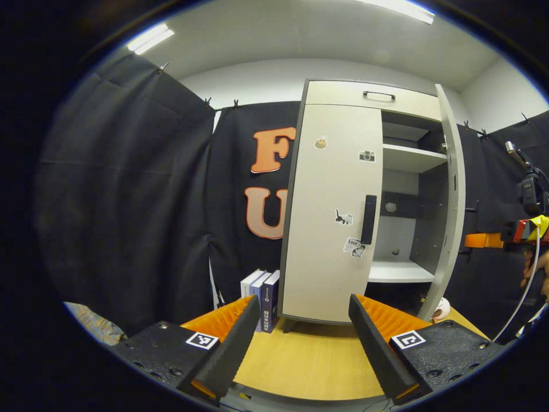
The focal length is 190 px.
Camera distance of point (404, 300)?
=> 49.6 cm
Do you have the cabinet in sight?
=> yes
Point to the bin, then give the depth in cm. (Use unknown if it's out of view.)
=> unknown
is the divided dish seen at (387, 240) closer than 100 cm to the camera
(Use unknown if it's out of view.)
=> unknown
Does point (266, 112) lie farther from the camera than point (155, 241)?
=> yes
